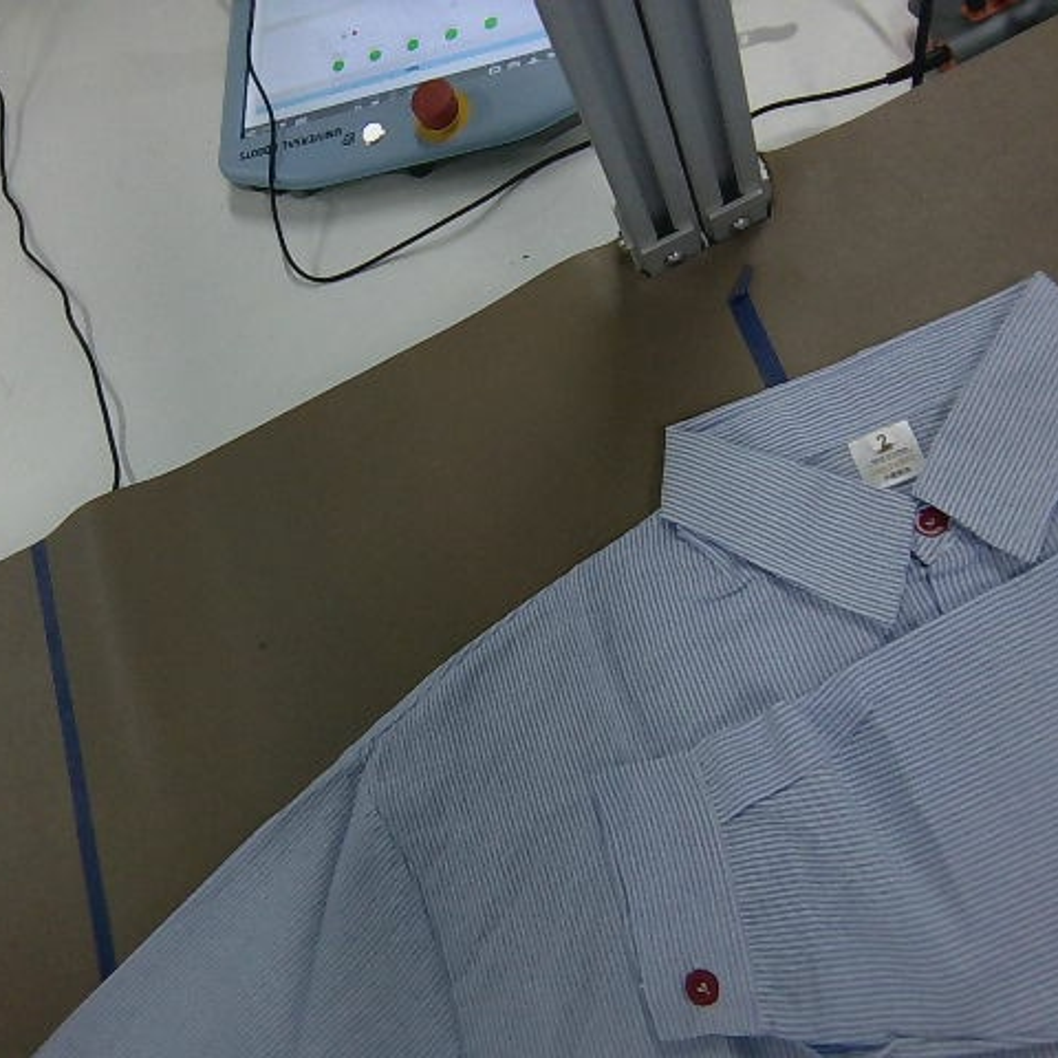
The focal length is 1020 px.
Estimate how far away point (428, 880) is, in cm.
44.7
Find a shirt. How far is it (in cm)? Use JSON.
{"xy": [430, 904], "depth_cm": 44.4}
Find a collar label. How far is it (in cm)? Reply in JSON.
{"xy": [887, 452], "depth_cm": 43.0}
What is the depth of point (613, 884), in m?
0.419
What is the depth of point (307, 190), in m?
0.713
